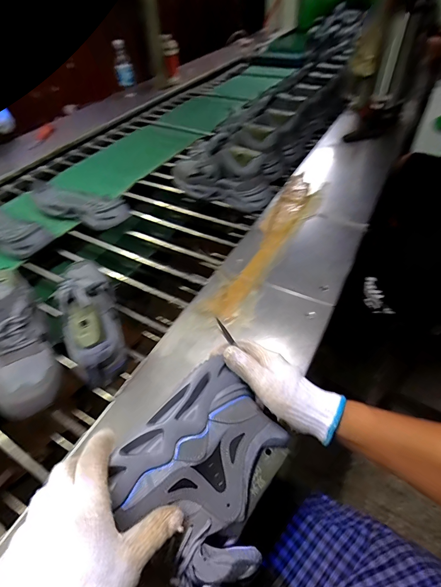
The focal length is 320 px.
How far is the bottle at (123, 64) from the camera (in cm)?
136.7
